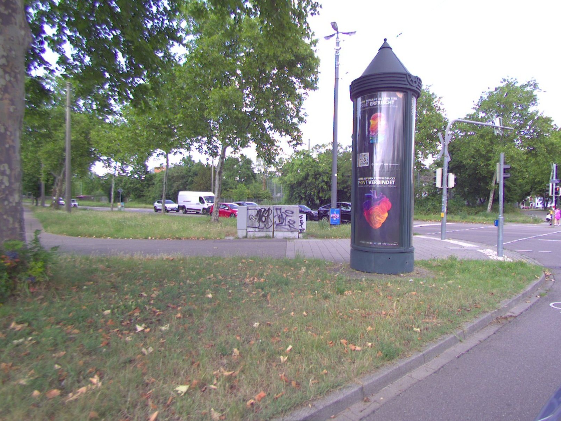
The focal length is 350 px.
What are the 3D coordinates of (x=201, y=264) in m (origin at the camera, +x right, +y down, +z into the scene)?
(-1.88, 1.22, 8.39)

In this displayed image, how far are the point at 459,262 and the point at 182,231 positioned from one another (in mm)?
11449

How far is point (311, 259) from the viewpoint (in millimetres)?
9675

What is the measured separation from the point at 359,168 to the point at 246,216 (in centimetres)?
803

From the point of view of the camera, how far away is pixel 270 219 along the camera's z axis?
15472 millimetres

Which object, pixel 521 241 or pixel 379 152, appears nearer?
pixel 379 152

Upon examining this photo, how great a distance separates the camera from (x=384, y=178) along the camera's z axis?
7.72 metres

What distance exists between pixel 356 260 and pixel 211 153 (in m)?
19.4

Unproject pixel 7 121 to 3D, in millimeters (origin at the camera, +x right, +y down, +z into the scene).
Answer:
(-3654, -1146, 4841)

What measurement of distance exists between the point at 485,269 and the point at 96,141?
38013 mm

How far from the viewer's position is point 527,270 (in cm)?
746

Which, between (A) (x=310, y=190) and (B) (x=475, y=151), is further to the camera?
(A) (x=310, y=190)

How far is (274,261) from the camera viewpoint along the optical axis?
8759 mm

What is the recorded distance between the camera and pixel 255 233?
15.4m

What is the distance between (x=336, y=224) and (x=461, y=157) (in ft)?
82.3

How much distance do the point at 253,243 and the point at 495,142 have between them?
33199mm

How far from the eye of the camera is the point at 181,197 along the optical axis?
4147 centimetres

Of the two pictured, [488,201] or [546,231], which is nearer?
[546,231]

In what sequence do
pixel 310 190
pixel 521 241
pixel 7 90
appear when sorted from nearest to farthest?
pixel 7 90 → pixel 521 241 → pixel 310 190

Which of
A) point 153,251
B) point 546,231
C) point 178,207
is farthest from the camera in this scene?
point 178,207

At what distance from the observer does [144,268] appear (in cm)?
734

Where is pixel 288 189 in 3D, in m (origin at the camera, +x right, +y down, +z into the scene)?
(1.18, -2.81, 49.39)

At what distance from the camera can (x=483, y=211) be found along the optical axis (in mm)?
36953
